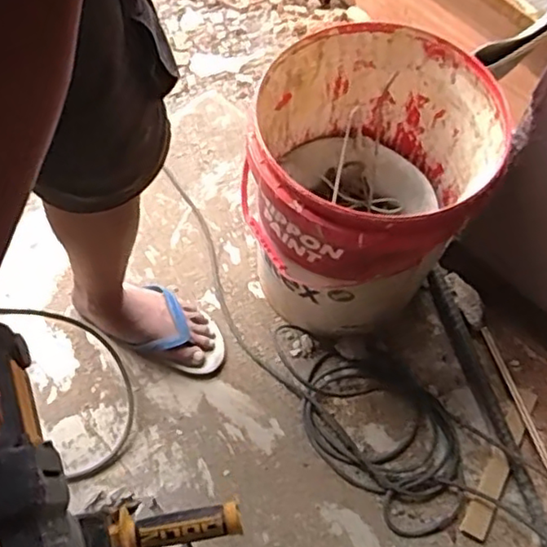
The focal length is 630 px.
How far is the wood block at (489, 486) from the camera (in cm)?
90.6
